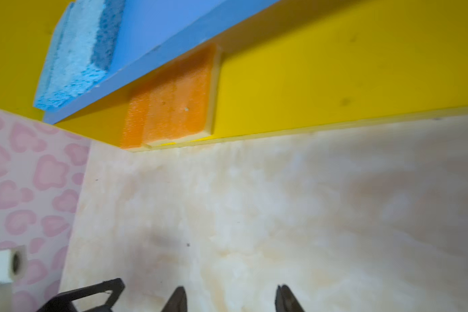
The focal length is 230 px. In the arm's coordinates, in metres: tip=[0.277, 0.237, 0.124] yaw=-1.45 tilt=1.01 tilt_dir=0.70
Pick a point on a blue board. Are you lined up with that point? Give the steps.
Blue board: at (185, 4)
Going straight down, the gripper lands at: (324, 275)
Gap right in the picture ≈ -0.002 m
Gap up in the picture ≈ 0.129 m
Picture right, in the arm's axes = (cos(yaw), sin(yaw)) = (cos(-1.45), sin(-1.45)) = (0.121, -0.993)
Picture up, in the arm's axes = (-sin(yaw), cos(yaw)) = (0.993, 0.121)
Move = gap right × picture right + gap up × picture up = -0.002 × (0.121, -0.993) + 0.129 × (0.993, 0.121) = (0.128, 0.018) m
New position = tip + move = (0.277, 0.237) + (0.128, 0.018) = (0.405, 0.255) m
Distance to move = √(0.128² + 0.018²) = 0.129 m
Lined up (within 0.02 m)? 0.129 ≥ 0.02, so no
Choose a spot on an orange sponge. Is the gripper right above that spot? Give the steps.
Orange sponge: at (170, 114)
Going straight down, the gripper lands at: (324, 275)
Gap right in the picture ≈ -0.176 m
Gap up in the picture ≈ 0.187 m
Picture right, in the arm's axes = (cos(yaw), sin(yaw)) = (cos(-1.45), sin(-1.45)) = (0.121, -0.993)
Picture up, in the arm's axes = (-sin(yaw), cos(yaw)) = (0.993, 0.121)
Move = gap right × picture right + gap up × picture up = -0.176 × (0.121, -0.993) + 0.187 × (0.993, 0.121) = (0.164, 0.197) m
New position = tip + move = (0.277, 0.237) + (0.164, 0.197) = (0.441, 0.434) m
Distance to move = √(0.164² + 0.197²) = 0.256 m
Lined up (within 0.02 m)? 0.256 ≥ 0.02, so no
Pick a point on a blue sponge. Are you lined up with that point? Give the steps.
Blue sponge: at (82, 43)
Going straight down, the gripper lands at: (324, 275)
Gap right in the picture ≈ -0.121 m
Gap up in the picture ≈ 0.173 m
Picture right, in the arm's axes = (cos(yaw), sin(yaw)) = (cos(-1.45), sin(-1.45)) = (0.121, -0.993)
Picture up, in the arm's axes = (-sin(yaw), cos(yaw)) = (0.993, 0.121)
Move = gap right × picture right + gap up × picture up = -0.121 × (0.121, -0.993) + 0.173 × (0.993, 0.121) = (0.157, 0.141) m
New position = tip + move = (0.277, 0.237) + (0.157, 0.141) = (0.434, 0.378) m
Distance to move = √(0.157² + 0.141²) = 0.211 m
Lined up (within 0.02 m)? 0.211 ≥ 0.02, so no
